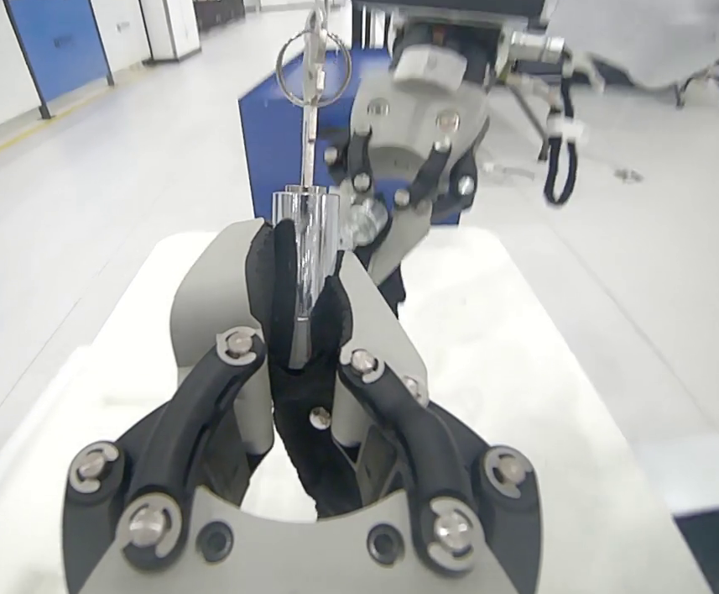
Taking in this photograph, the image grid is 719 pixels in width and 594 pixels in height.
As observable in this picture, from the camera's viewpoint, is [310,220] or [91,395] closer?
[310,220]

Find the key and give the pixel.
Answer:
(309, 144)

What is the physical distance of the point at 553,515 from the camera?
0.362 metres

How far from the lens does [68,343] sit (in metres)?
1.266

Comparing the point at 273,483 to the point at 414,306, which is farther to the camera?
the point at 414,306

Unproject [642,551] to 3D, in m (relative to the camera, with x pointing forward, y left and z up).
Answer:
(0.341, -0.220, -0.197)

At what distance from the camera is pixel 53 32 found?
10.688 ft

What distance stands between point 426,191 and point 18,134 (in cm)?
434.5

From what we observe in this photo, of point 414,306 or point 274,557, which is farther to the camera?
point 414,306

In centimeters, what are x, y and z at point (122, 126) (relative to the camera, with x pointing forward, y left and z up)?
(307.0, 202.1, 145.2)

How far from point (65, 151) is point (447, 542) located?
3600 millimetres

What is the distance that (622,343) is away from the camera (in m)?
1.392

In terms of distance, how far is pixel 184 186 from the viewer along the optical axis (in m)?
2.200

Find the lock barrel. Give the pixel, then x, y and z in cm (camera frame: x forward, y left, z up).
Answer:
[305, 228], at (11.5, 1.5, 2.0)

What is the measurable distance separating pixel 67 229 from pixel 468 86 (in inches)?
87.49

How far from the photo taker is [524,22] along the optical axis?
0.454ft

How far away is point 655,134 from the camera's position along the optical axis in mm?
2912

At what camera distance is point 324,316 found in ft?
0.372

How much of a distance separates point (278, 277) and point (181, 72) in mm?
5914
